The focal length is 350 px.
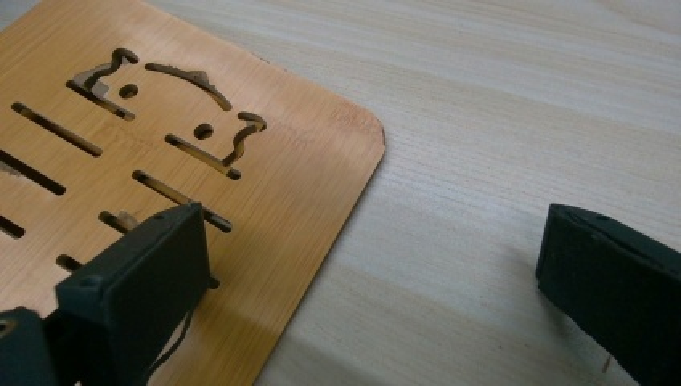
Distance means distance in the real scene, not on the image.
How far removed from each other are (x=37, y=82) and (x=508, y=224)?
0.523 ft

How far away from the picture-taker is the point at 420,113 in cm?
12.7

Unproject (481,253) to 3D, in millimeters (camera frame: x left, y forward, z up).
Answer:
(-41, 102, -18)

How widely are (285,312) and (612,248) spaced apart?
76 millimetres

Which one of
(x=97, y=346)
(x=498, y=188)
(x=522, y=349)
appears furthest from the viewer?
(x=498, y=188)

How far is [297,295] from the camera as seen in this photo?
9.7 cm

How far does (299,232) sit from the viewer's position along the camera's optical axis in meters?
0.103

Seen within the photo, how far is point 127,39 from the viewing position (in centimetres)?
12.6

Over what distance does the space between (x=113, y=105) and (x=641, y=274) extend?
0.146 m

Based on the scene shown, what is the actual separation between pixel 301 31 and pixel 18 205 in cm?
11.9

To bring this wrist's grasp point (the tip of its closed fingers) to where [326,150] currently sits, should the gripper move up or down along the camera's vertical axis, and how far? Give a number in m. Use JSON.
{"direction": "up", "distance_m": 0.020}

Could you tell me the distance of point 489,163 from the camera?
11.5cm

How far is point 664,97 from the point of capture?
0.121 meters

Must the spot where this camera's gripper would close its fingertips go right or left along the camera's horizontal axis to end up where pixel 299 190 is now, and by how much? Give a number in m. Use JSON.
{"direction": "left", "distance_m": 0.021}

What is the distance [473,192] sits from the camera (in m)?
0.111

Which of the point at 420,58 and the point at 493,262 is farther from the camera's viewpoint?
the point at 420,58

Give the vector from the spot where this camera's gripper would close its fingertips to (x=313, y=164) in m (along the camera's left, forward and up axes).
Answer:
(0.017, -0.001, 0.015)

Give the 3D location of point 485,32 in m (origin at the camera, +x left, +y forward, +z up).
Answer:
(-0.060, 0.143, 0.066)

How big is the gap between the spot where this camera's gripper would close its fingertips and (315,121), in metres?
0.035

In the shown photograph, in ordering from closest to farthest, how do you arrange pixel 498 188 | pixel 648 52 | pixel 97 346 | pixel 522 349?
pixel 97 346
pixel 522 349
pixel 498 188
pixel 648 52

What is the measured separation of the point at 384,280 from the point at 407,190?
3.0 centimetres

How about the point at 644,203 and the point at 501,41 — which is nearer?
the point at 644,203

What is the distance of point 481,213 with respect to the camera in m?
0.107

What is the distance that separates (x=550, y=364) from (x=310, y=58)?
5.16 inches

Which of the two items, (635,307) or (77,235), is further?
(77,235)

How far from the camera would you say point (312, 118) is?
118 millimetres

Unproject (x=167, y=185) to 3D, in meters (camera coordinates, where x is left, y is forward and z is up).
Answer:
(0.052, 0.106, 0.002)
